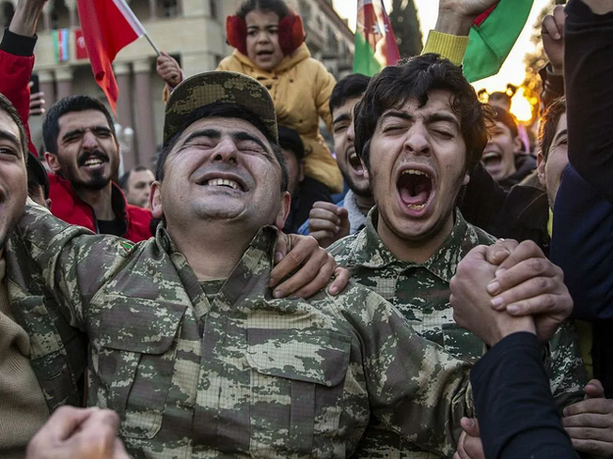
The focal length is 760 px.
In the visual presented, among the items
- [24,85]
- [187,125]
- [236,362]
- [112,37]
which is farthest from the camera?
[112,37]

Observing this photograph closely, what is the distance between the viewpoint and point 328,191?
6538 millimetres

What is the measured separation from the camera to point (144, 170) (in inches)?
428

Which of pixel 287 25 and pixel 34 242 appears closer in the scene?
pixel 34 242

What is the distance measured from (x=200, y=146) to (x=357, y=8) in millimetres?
4324

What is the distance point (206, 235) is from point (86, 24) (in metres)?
3.41

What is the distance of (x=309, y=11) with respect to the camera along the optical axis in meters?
51.3

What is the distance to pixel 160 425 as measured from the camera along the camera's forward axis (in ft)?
8.18

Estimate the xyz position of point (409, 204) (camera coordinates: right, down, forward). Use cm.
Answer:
(43, -11, 319)

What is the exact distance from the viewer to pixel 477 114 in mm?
3268

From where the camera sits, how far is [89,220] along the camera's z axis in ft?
17.8

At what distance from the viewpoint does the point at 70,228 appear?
3006mm

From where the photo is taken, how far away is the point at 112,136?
5756 millimetres

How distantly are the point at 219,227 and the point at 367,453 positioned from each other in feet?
3.22

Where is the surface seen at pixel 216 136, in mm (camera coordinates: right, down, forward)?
(-353, -366, 2980)

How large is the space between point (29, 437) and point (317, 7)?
55963mm

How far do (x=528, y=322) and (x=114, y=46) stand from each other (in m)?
4.57

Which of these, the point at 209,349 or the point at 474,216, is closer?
the point at 209,349

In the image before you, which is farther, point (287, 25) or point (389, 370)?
point (287, 25)

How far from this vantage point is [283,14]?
6677mm

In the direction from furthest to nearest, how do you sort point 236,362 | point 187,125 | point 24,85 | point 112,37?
point 112,37 > point 24,85 > point 187,125 > point 236,362

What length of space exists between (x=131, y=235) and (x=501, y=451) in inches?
176

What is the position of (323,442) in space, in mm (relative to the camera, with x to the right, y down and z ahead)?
(57, 706, 2504)
